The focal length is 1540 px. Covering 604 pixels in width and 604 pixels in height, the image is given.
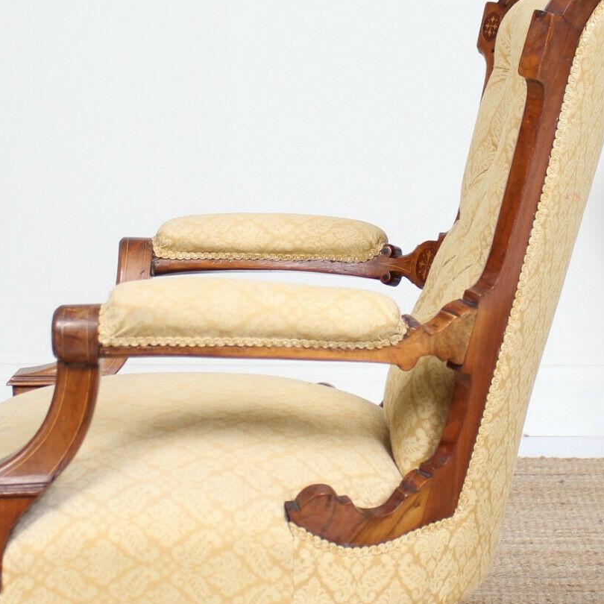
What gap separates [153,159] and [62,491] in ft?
6.42

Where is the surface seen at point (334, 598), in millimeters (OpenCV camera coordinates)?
(36, 333, 1726)

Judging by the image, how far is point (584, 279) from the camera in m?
3.68

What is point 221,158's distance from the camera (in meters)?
3.59

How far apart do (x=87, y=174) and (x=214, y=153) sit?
302 mm

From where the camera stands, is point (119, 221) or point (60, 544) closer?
point (60, 544)

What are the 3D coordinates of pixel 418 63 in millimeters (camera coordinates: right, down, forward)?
(270, -553, 3579)

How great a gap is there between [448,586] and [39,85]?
2104mm

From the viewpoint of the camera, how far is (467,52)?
358 centimetres

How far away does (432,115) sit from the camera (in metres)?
3.59

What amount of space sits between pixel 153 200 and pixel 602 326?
1.11 m

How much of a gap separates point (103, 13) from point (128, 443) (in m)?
1.94

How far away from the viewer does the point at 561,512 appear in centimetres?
308

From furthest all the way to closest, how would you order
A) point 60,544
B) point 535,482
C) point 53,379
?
point 535,482
point 53,379
point 60,544

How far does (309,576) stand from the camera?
1713mm

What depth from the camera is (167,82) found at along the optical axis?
357 centimetres

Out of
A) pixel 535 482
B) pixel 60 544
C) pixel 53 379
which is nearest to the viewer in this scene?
pixel 60 544

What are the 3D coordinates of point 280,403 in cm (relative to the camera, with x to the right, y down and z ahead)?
(-3, 13, 198)

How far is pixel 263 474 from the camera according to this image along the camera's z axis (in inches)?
68.5

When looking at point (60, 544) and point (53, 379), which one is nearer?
point (60, 544)

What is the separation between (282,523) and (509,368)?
1.04ft

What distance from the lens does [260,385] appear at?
2061mm

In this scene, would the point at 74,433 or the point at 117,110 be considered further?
the point at 117,110
